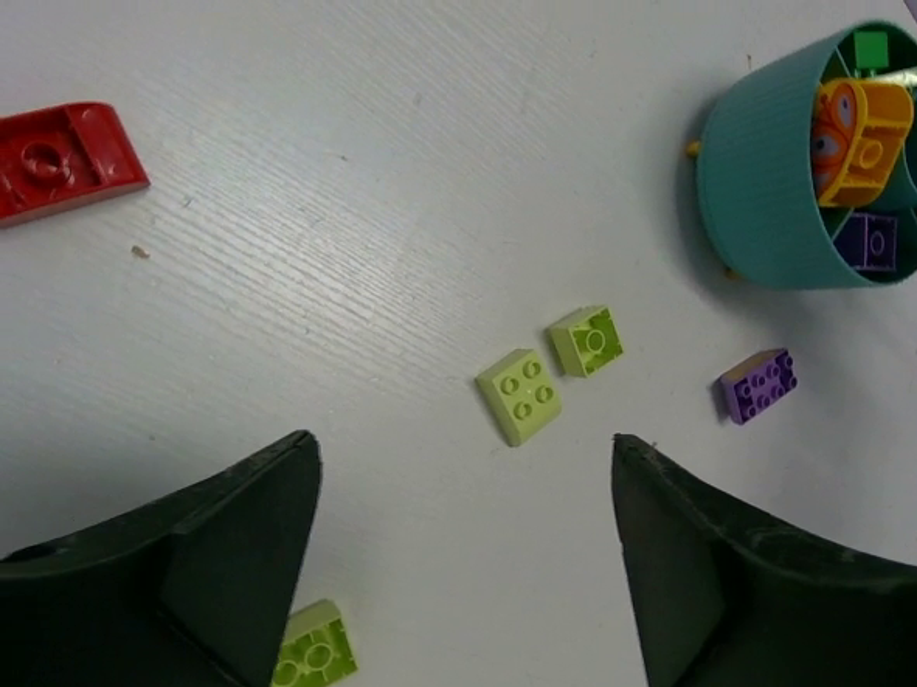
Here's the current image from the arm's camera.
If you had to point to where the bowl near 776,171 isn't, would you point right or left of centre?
left
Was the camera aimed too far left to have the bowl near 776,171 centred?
yes
